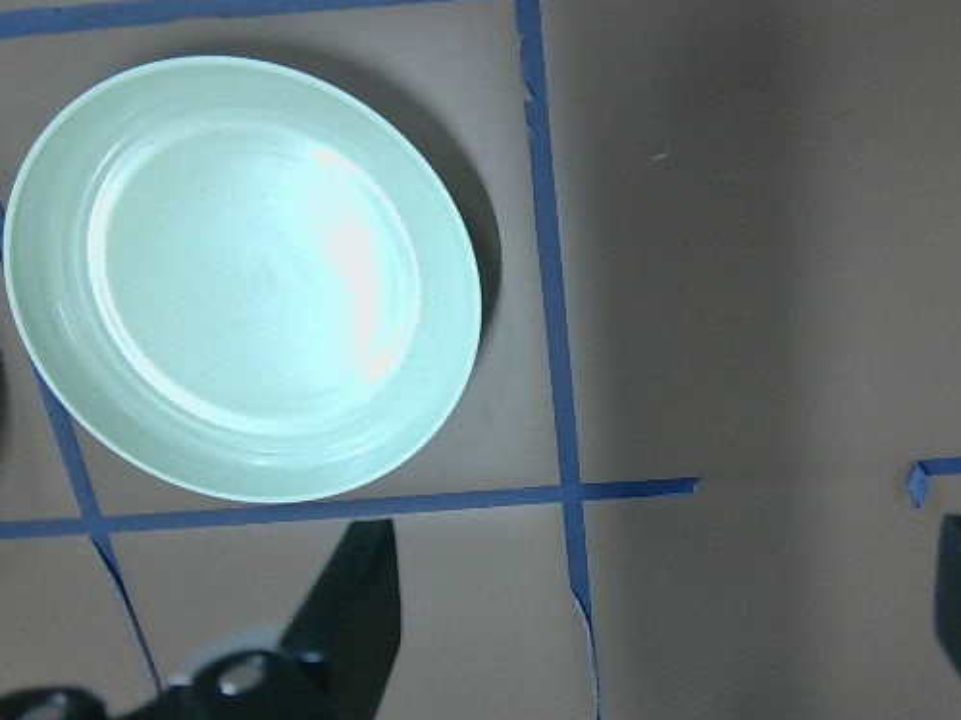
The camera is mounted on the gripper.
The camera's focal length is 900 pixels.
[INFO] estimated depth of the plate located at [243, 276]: 39.1 cm.
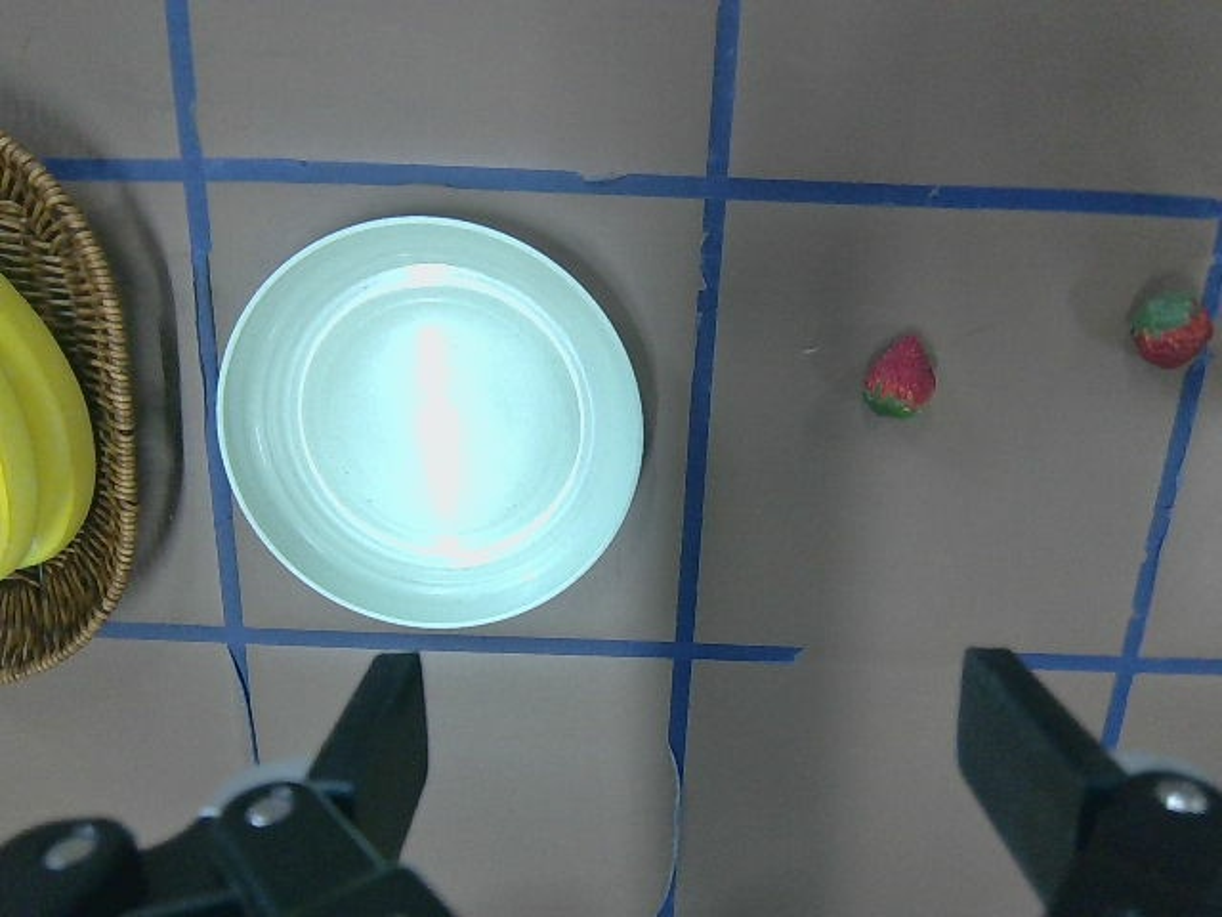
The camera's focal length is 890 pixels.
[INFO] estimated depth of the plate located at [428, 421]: 43.0 cm.
